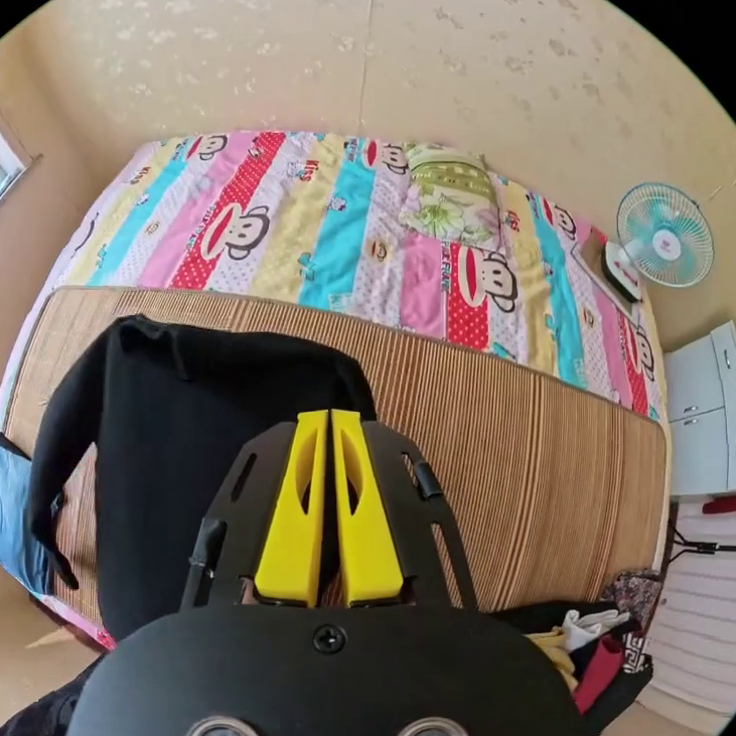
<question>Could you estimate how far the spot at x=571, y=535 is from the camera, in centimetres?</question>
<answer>about 59.0 centimetres</answer>
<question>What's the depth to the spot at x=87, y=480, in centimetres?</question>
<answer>about 45.4 centimetres</answer>
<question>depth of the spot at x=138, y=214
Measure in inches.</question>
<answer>about 30.8 inches</answer>
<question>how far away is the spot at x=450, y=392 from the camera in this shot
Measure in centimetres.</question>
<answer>about 67.8 centimetres</answer>
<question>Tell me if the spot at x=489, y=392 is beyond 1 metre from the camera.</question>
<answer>no</answer>
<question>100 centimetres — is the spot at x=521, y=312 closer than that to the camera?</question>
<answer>yes</answer>
